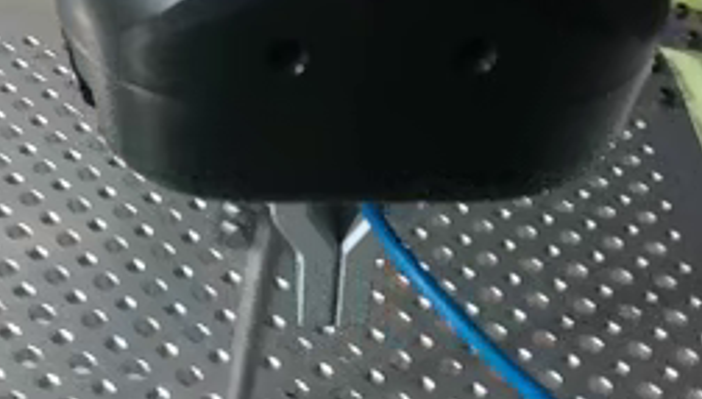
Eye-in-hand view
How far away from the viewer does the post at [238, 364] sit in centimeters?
26
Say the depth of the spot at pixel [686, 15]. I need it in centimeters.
55
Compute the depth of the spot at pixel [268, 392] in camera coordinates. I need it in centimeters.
31
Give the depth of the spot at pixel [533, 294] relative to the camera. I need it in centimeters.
37
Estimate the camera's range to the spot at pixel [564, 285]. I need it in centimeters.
38
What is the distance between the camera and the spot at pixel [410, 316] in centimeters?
35
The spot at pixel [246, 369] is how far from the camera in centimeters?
26
